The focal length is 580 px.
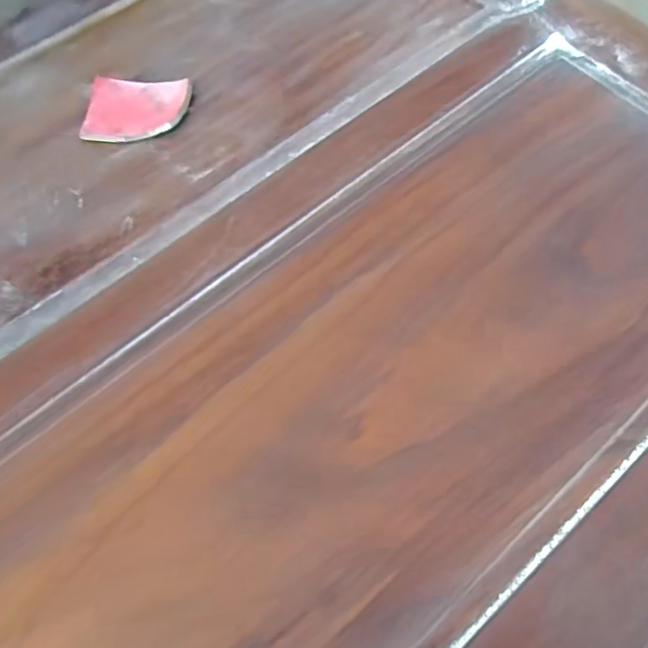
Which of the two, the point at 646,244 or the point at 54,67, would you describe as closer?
the point at 646,244

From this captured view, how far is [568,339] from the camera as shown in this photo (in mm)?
431

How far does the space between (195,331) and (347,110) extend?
26.5 centimetres

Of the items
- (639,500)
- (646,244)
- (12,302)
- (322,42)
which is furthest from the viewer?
(322,42)

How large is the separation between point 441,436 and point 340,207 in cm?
22.8

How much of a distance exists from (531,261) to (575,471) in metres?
0.171

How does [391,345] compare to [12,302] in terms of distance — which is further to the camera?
[12,302]

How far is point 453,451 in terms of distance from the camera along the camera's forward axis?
0.417m

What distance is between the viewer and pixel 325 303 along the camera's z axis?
0.486m

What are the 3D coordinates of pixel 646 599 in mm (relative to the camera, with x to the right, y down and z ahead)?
(208, 178, 348)

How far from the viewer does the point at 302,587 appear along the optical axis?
396 mm

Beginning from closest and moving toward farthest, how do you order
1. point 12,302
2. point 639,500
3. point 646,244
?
point 639,500 < point 646,244 < point 12,302

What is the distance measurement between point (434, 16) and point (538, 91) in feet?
0.500

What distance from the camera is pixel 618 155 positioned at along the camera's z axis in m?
0.488

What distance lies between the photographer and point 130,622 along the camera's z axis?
405mm

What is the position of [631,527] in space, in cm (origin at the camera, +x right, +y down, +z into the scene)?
(21.1, 13.9, 37.0)

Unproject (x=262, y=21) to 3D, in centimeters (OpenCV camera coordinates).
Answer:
(-6.1, -32.9, 64.5)

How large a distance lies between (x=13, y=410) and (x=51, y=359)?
47 mm

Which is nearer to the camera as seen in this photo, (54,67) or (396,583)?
(396,583)

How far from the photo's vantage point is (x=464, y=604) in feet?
1.241

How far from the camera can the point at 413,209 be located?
507 mm

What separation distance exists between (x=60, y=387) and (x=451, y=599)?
338 mm

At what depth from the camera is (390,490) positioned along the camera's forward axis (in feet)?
1.354
